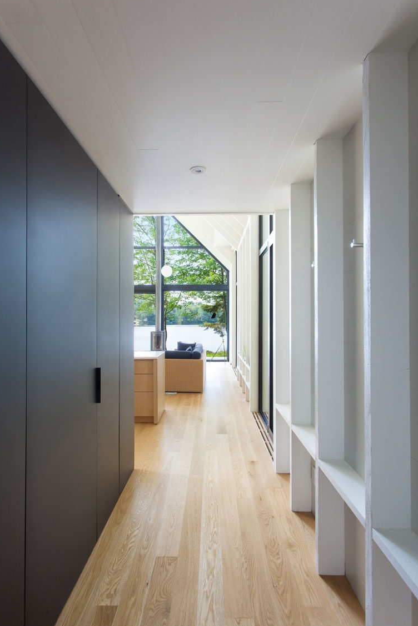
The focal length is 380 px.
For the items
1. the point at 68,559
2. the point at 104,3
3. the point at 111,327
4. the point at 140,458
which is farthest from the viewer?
the point at 140,458

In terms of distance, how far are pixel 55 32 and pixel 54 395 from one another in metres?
1.32

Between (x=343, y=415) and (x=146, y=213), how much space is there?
7.65ft

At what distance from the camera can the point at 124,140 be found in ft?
6.49

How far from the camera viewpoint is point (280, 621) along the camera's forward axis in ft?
5.33

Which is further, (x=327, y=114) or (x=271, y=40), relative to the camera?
(x=327, y=114)

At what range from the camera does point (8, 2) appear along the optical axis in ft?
3.60

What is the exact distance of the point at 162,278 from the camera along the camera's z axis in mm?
10656

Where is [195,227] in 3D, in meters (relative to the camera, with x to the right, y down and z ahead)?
(-0.38, -2.39, 10.76)

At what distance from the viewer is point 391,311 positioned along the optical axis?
1.28 m

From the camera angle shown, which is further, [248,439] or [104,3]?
[248,439]

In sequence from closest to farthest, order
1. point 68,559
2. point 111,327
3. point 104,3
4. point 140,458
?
point 104,3, point 68,559, point 111,327, point 140,458

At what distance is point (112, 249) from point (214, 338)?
8.56 m

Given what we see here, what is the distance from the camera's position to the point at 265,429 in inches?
175

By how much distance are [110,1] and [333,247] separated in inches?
54.0

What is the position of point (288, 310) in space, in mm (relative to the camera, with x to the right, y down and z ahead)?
(665, -20, 3194)

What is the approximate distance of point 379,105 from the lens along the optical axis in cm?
130

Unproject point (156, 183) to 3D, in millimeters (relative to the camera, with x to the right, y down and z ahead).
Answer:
(-359, -887, 2627)

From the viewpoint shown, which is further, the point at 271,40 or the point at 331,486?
the point at 331,486

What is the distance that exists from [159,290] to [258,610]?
9054mm

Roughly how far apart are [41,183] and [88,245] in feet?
1.96

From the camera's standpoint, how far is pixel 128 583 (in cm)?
185

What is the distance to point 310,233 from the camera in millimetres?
2641
